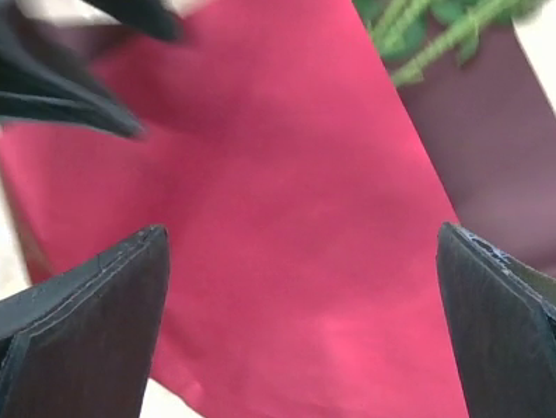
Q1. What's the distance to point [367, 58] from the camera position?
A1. 325 millimeters

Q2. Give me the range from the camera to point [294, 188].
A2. 358 millimeters

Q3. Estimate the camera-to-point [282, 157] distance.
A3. 355 millimeters

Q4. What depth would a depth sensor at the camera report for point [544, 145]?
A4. 380 millimeters

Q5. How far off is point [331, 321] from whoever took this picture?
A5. 359 millimeters

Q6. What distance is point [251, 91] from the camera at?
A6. 344 millimeters

